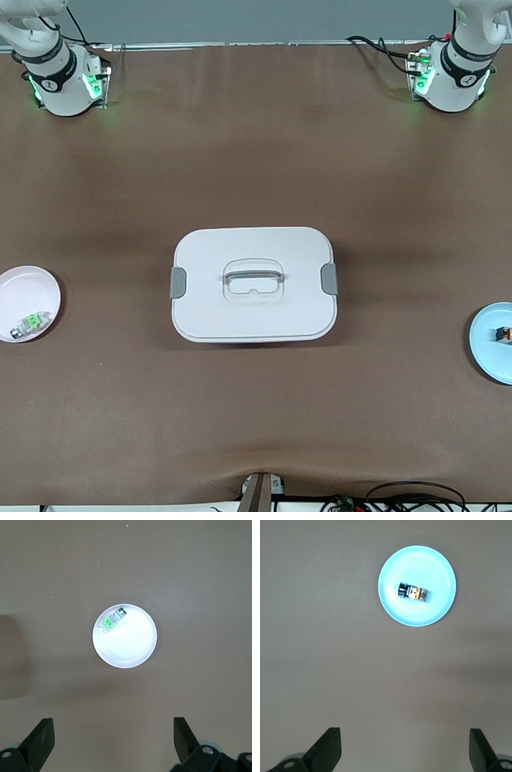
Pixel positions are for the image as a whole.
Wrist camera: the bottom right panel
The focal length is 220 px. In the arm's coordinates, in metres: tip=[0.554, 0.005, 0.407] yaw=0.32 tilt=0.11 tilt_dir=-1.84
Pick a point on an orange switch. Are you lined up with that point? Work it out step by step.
Orange switch: at (413, 591)
Going straight down, the gripper lands at: (424, 652)
Error right in the image ≈ -0.024 m
Error up in the image ≈ 0.150 m
Image right, in the arm's axes = (cos(yaw), sin(yaw)) = (cos(0.32), sin(0.32)) = (0.949, 0.315)
Image up, in the arm's axes = (-sin(yaw), cos(yaw)) = (-0.315, 0.949)
Move = error right × image right + error up × image up = -0.024 × (0.949, 0.315) + 0.150 × (-0.315, 0.949) = (-0.070, 0.135) m
Goal = tip + move = (0.554, 0.005) + (-0.070, 0.135) = (0.484, 0.140) m
Distance to move = √((-0.070)² + 0.135²) = 0.152 m
Lined up (within 0.02 m)? 0.152 ≥ 0.02, so no
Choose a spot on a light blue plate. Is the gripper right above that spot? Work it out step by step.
Light blue plate: at (423, 613)
Going straight down, the gripper lands at: (424, 652)
Error right in the image ≈ -0.002 m
Error up in the image ≈ 0.101 m
Image right, in the arm's axes = (cos(yaw), sin(yaw)) = (cos(0.32), sin(0.32)) = (0.949, 0.315)
Image up, in the arm's axes = (-sin(yaw), cos(yaw)) = (-0.315, 0.949)
Move = error right × image right + error up × image up = -0.002 × (0.949, 0.315) + 0.101 × (-0.315, 0.949) = (-0.034, 0.095) m
Goal = tip + move = (0.554, 0.005) + (-0.034, 0.095) = (0.520, 0.100) m
Distance to move = √((-0.034)² + 0.095²) = 0.101 m
Lined up (within 0.02 m)? 0.101 ≥ 0.02, so no
